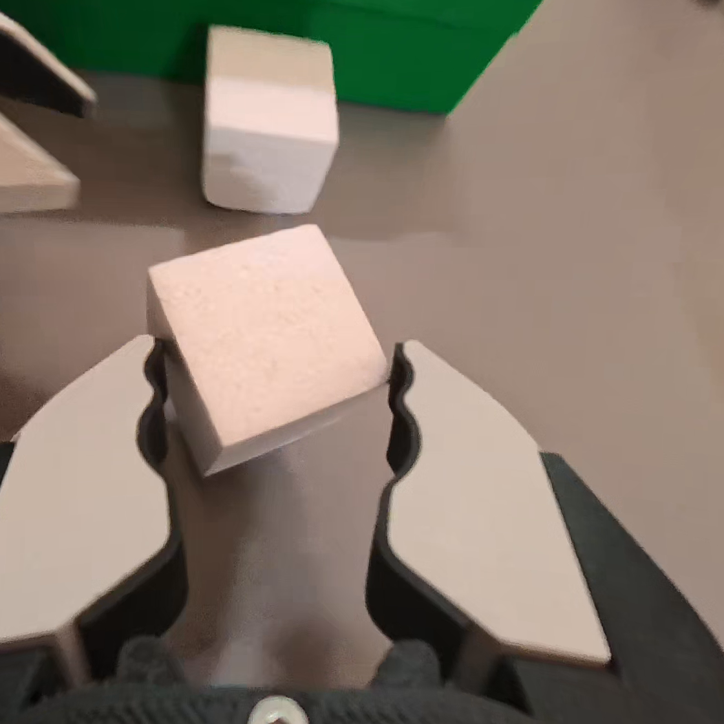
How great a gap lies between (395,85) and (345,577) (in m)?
0.229

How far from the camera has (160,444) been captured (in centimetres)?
10.0

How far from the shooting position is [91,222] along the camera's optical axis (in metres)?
0.203

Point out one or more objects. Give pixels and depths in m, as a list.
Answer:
- grey table [534,288]: 0.271 m
- white foam cube [258,342]: 0.127 m

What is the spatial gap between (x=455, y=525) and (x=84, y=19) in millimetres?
244

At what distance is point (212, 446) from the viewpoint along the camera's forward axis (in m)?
0.124

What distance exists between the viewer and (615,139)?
0.332 meters

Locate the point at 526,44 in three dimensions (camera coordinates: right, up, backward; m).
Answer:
(0.094, 0.191, -0.338)

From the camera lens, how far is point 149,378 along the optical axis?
105mm

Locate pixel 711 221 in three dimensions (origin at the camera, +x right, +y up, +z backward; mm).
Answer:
(191, 79, -332)

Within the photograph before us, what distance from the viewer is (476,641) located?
66mm

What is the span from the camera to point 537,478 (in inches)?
3.61

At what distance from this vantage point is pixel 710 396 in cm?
28.2

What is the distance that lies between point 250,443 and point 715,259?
0.984ft
